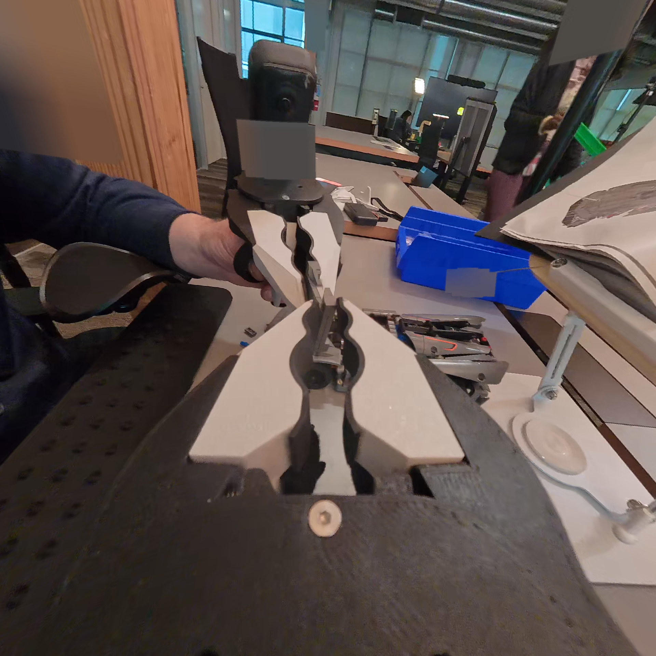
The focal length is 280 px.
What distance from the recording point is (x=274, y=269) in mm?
179

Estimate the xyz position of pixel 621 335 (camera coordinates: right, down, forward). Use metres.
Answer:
(0.224, 0.006, 0.211)

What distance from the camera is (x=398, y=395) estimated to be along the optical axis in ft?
0.260

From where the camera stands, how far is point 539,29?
4575 mm

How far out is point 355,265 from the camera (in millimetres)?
603

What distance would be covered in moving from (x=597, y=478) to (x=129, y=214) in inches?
23.45

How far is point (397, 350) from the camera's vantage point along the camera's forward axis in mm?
97

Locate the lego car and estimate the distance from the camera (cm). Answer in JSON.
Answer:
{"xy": [443, 346], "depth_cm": 32.0}

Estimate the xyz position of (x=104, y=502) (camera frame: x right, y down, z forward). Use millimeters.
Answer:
(-155, 121, 191)

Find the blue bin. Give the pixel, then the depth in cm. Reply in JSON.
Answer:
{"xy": [461, 252], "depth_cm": 50.8}

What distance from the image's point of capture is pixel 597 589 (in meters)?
0.219

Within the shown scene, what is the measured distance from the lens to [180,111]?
0.593 meters

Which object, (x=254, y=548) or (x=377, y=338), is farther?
(x=377, y=338)

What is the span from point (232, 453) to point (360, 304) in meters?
0.438

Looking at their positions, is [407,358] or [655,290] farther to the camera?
[655,290]

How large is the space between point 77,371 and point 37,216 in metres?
0.182

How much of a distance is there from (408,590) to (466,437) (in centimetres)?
3.7

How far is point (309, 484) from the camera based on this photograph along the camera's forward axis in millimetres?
246

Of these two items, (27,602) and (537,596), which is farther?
(27,602)
